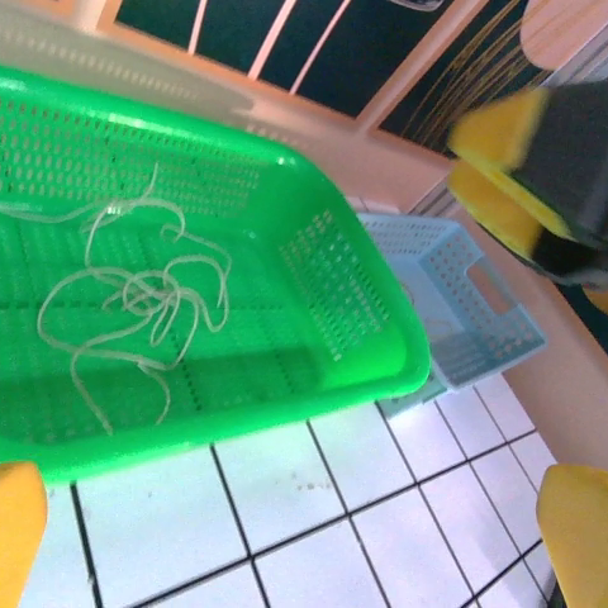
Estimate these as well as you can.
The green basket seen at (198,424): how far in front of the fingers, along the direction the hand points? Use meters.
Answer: 0.126 m
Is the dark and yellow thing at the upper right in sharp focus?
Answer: No, it looks blurry.
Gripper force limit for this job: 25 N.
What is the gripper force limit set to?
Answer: 25 N
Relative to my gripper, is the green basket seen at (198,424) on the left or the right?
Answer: Left
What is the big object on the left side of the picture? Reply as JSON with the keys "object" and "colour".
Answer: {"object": "plastic basket", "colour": "green"}
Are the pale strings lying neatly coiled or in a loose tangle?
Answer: They are lying in a loose tangle.
